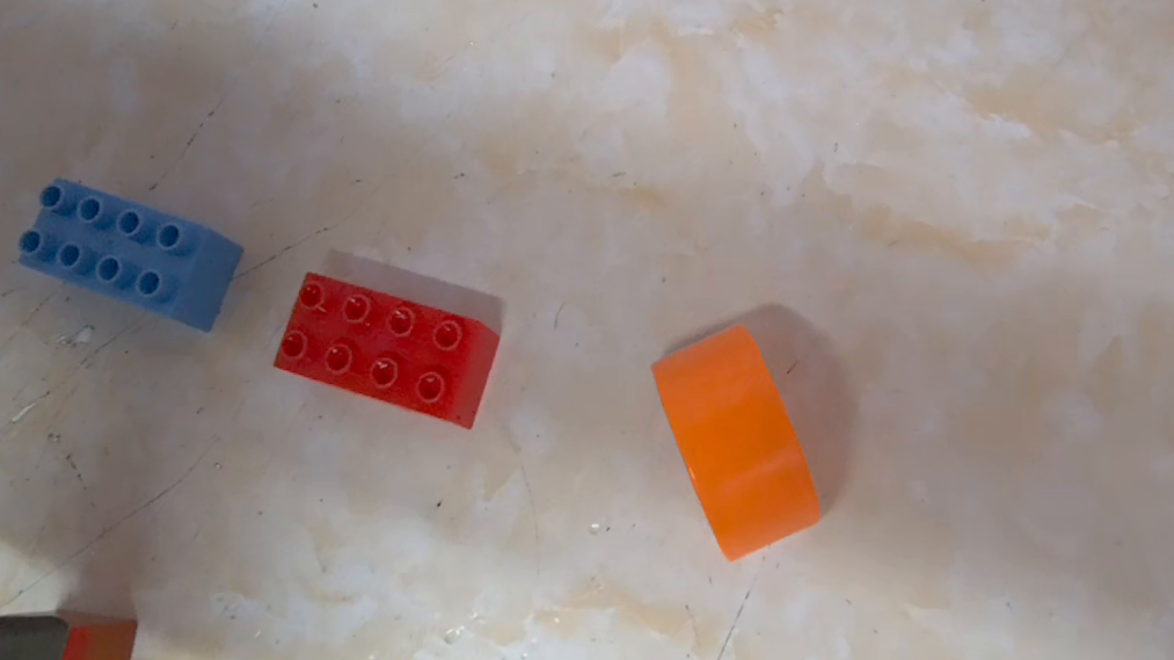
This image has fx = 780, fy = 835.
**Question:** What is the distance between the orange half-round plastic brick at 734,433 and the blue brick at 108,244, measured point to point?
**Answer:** I'd say 22.8 cm.

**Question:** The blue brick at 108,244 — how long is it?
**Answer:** I'd guess 7.0 cm.

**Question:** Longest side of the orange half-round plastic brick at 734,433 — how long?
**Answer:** around 6.0 cm

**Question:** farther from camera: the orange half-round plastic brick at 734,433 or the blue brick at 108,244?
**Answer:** The blue brick lies farther out.

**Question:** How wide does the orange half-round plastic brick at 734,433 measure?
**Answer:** Probably around 3.2 cm.

